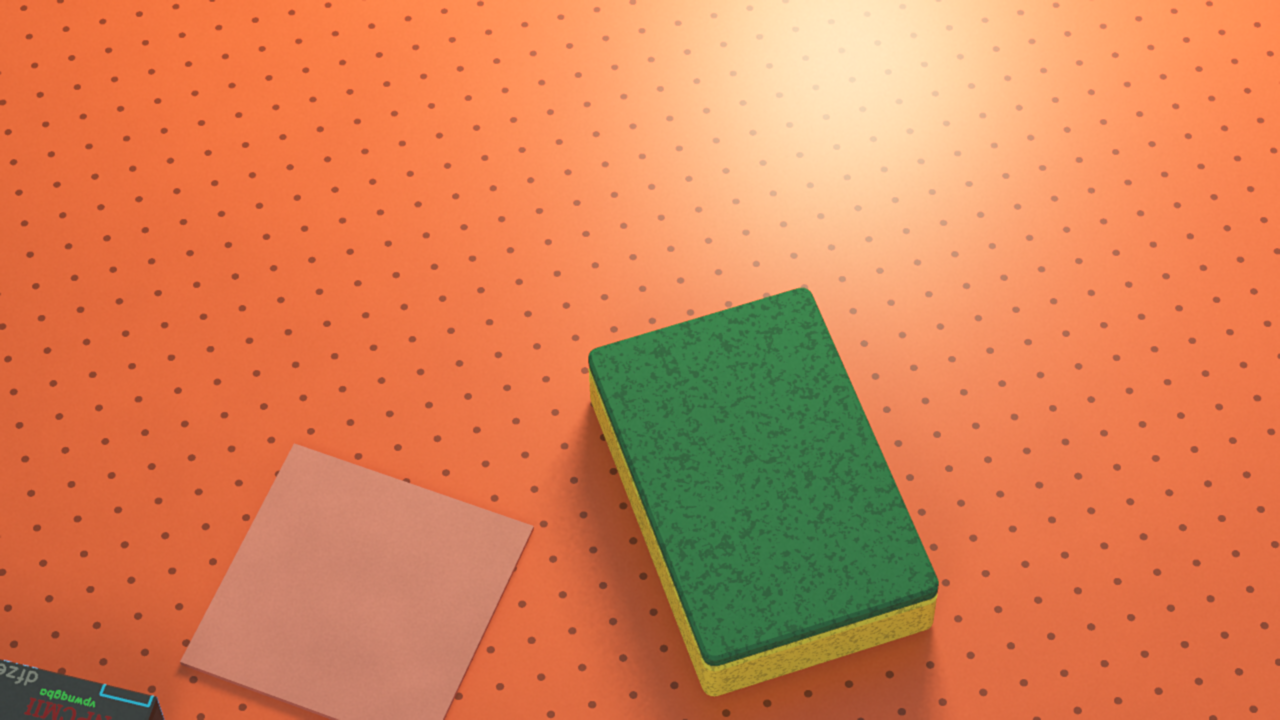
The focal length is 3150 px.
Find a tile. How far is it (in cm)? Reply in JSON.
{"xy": [357, 593], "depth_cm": 93.0}
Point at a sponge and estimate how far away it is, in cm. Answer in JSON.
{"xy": [761, 491], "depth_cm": 91.8}
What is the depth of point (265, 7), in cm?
104.7
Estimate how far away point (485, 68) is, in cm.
103.3
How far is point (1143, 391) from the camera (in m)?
0.965
